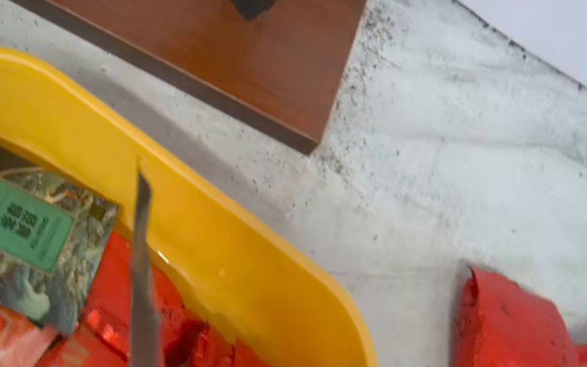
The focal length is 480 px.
<question>is the point at x=527, y=188 further away than 16cm from cam
Yes or no?</question>
<answer>Yes</answer>
<question>Does the point at x=36, y=356 appear deeper in the image than the point at x=56, y=230? Yes or no?</question>
<answer>No</answer>
<question>How far is the point at x=401, y=294 from me, looking through this camera?</question>
<answer>32.4cm</answer>
<question>closer one? the point at x=100, y=156 / the point at x=49, y=304</question>
<answer>The point at x=49, y=304</answer>
<question>How far off is the point at x=401, y=294 from the point at x=36, y=356?</question>
<answer>22.4cm</answer>
<question>Next, the distance between the point at x=49, y=304 and the point at x=491, y=47.</question>
<answer>38.7cm</answer>
